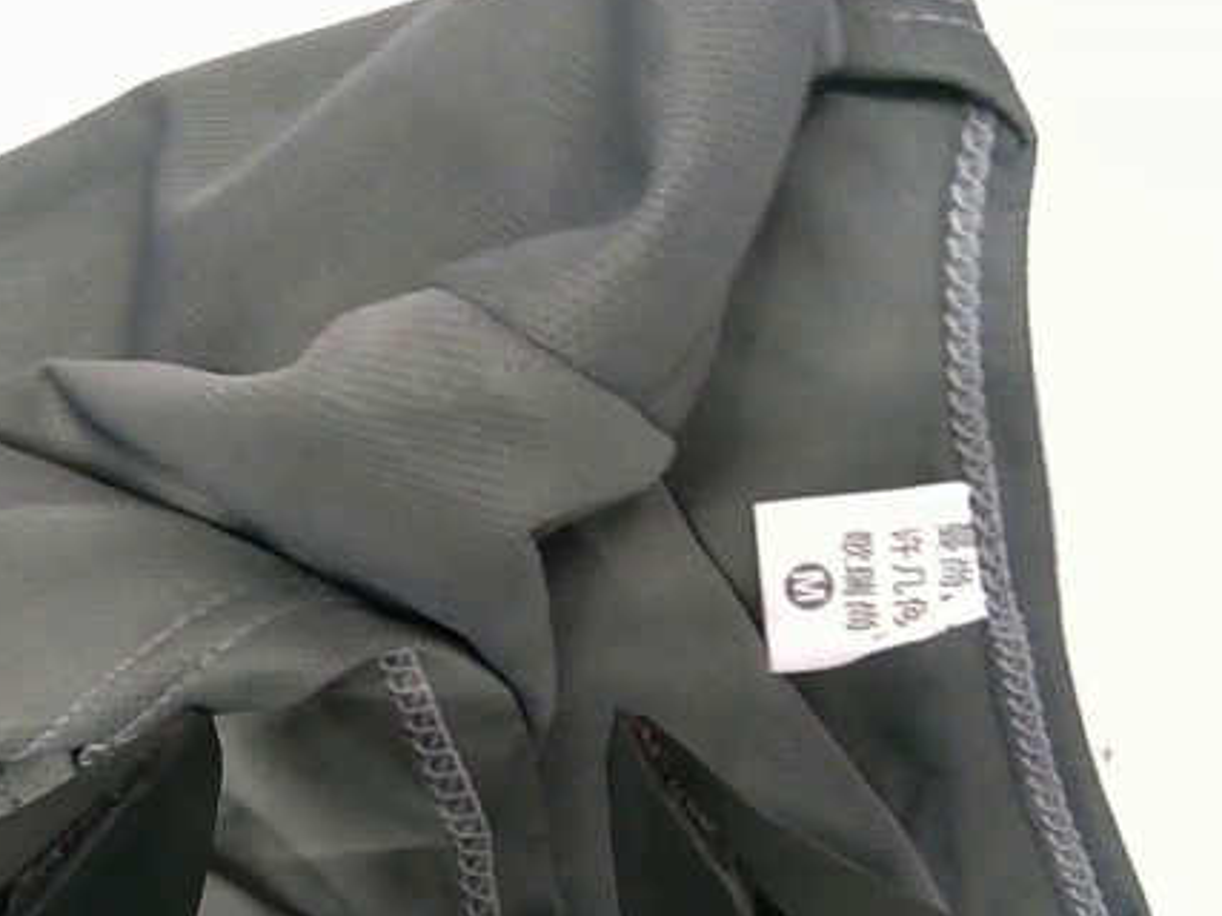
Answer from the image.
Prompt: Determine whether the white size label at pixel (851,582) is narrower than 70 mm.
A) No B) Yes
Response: B

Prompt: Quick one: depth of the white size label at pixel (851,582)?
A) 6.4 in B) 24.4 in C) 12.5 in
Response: A

